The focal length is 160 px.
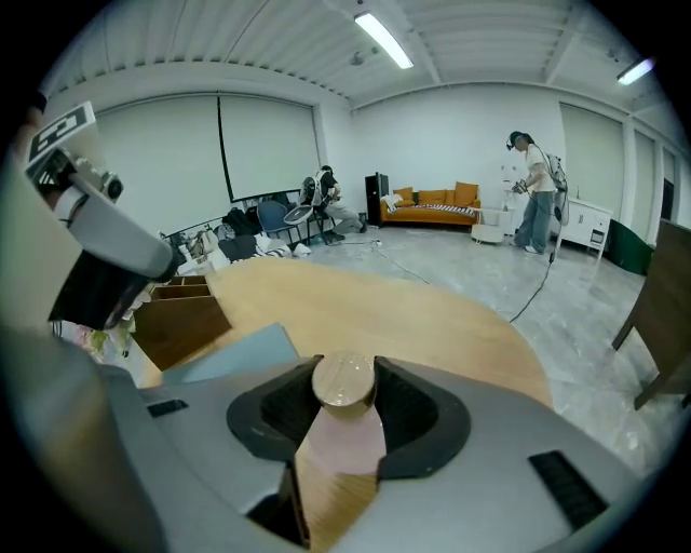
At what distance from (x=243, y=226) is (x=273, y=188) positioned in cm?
84.5

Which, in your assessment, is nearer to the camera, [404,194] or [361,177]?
[404,194]

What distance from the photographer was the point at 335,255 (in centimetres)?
205.2

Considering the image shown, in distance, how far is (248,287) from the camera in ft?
1.384

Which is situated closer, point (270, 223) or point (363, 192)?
point (270, 223)

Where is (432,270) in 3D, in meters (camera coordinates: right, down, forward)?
(0.743, -0.060, 1.353)

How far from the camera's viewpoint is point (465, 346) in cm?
18.1

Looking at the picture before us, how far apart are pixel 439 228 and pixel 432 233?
0.483 metres

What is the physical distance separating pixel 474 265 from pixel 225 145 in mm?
3337

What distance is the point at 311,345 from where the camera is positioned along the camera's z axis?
0.225 meters

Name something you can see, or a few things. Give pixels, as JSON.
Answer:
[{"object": "small container", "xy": [344, 380]}]

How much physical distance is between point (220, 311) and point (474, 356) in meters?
0.403

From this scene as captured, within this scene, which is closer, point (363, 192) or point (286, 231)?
point (286, 231)

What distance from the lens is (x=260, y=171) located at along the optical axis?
2.055m

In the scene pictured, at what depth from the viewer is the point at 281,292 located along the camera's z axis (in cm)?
37.4

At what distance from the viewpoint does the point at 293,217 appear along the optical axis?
2.205 m

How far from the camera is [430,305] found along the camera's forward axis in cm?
26.6

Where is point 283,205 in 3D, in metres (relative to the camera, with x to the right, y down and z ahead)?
(-1.017, -1.120, 2.331)
